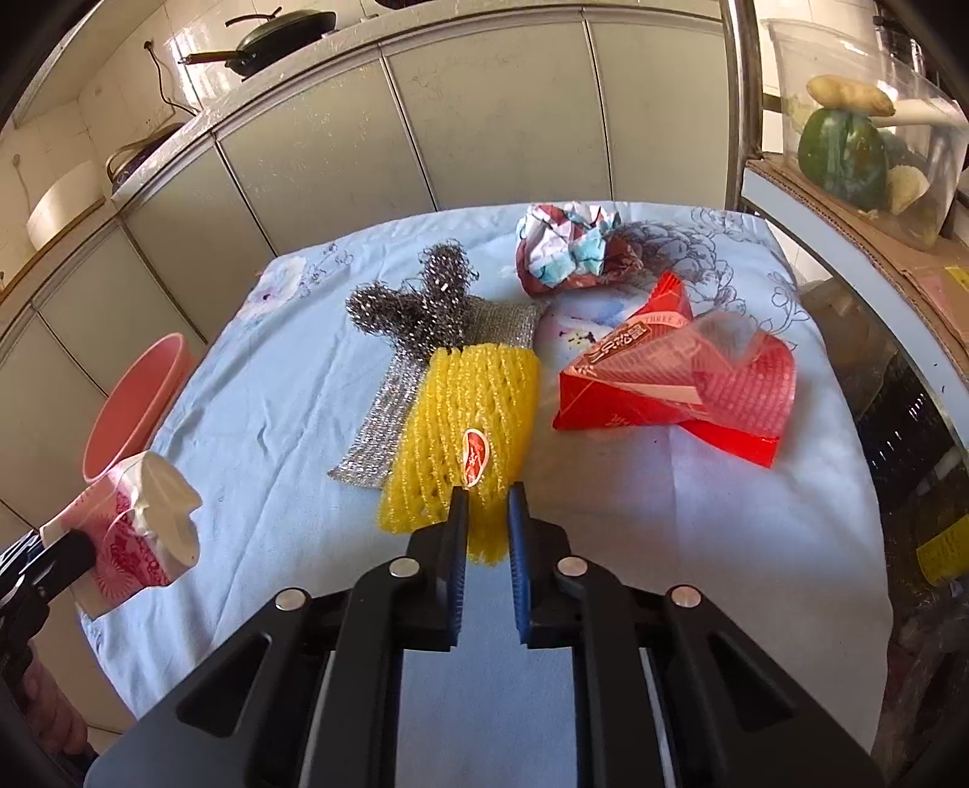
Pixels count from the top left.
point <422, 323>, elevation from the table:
0.031m
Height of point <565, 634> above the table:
0.057m
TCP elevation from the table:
0.017m
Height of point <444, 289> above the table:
0.037m
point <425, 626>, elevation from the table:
0.065m
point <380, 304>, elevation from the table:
0.040m
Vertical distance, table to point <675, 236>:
0.017m
